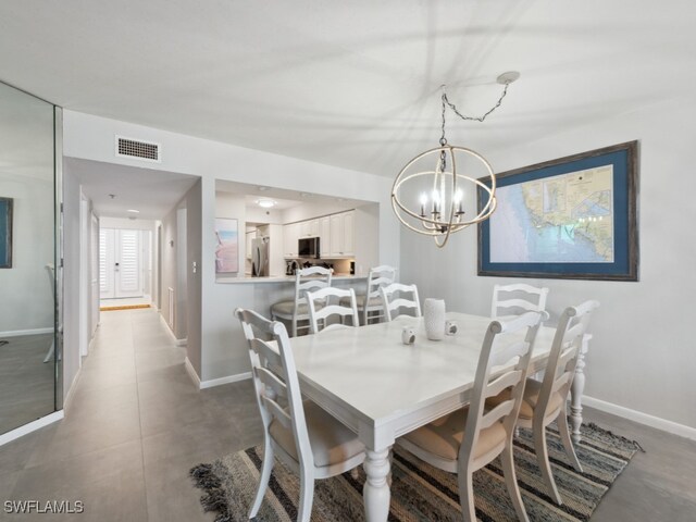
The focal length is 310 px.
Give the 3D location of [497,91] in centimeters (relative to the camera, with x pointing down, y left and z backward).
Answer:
(-115, -102, -211)

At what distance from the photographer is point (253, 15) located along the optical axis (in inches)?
57.9

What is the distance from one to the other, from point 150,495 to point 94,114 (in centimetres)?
272

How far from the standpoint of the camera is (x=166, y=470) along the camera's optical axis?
1817 millimetres

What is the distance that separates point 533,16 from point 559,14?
0.12 meters

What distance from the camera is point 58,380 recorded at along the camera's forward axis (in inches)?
95.7

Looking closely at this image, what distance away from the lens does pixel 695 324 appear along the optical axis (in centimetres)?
216

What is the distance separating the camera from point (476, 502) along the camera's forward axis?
1572 mm

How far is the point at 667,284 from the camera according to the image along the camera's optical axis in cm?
227

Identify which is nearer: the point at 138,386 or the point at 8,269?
the point at 8,269

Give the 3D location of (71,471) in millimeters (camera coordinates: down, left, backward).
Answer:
(1217, 1600, -1792)

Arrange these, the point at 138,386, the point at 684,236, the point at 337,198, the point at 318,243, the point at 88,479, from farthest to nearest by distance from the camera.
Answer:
the point at 318,243 → the point at 337,198 → the point at 138,386 → the point at 684,236 → the point at 88,479

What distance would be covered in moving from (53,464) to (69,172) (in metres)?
2.25

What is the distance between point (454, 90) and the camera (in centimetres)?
210

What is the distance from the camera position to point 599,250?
2578 millimetres

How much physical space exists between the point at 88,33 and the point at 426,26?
5.60 feet

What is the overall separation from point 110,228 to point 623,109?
10164 millimetres

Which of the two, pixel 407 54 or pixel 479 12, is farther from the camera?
pixel 407 54

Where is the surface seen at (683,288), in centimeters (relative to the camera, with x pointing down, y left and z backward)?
(20, -238, -220)

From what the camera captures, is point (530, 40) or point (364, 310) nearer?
point (530, 40)

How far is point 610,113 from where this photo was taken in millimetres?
2439

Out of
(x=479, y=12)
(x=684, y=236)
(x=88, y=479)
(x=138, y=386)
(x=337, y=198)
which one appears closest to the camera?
(x=479, y=12)

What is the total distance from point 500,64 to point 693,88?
146 cm
